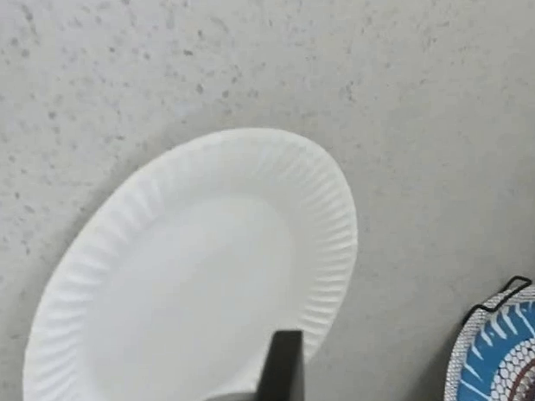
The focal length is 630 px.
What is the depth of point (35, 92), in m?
0.23
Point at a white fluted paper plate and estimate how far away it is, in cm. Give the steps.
Pixel: (205, 264)
Endpoints: (23, 379), (349, 190)
Apparent size = sqrt((349 - 23)^2 + (379 - 190)^2) = 377 px
Real size: about 20.3 cm
Depth = focal length * real size / apparent size = 630 * 20.3 / 377 = 33.9 cm
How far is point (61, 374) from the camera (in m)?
0.30
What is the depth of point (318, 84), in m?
0.34
